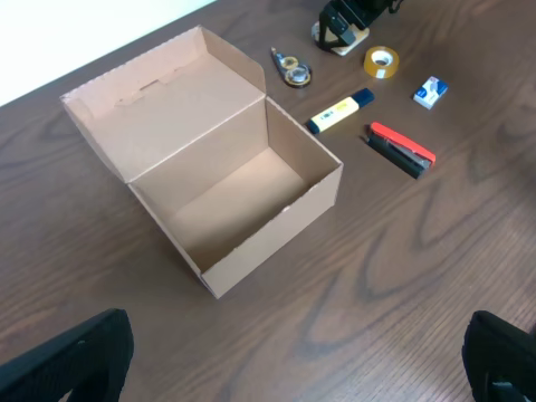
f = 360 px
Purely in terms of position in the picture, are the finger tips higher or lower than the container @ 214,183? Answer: lower
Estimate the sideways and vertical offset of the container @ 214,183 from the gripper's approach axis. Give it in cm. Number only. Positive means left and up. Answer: (11, -12)
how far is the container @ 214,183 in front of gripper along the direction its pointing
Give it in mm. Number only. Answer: 384
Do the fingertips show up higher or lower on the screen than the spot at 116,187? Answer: lower
